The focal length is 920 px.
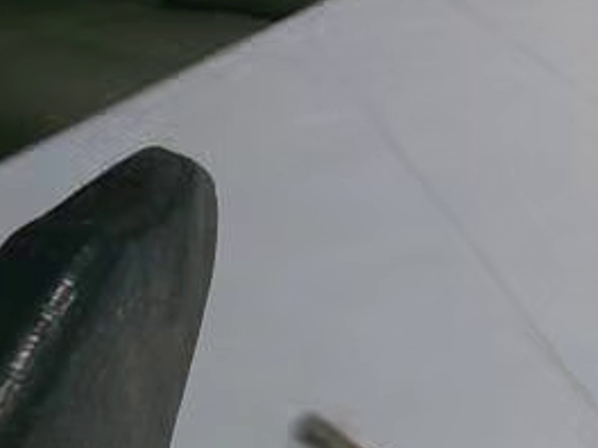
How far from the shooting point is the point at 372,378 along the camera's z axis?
9.18 inches

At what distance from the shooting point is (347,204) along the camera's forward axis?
1.046 feet

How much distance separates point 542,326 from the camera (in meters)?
0.251

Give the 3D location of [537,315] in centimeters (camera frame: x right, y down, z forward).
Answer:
(6.7, 2.6, 25.6)

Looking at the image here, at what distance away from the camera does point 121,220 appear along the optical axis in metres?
0.082

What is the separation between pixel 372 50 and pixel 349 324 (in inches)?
9.69

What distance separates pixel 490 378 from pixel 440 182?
0.115m

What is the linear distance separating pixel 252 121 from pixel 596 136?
14.4 centimetres

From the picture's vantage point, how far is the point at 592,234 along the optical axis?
0.296 m

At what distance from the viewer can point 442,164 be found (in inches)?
13.66

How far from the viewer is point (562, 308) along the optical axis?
0.259 m

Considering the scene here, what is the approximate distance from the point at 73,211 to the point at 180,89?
344 mm

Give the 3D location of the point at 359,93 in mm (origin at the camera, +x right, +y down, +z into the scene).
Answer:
(27, -59, 416)

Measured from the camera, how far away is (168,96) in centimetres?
41.1

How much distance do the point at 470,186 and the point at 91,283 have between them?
0.882 feet

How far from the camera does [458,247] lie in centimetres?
29.0

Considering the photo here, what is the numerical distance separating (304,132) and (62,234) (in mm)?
300

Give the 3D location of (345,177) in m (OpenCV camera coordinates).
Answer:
(0.017, -0.017, 0.337)
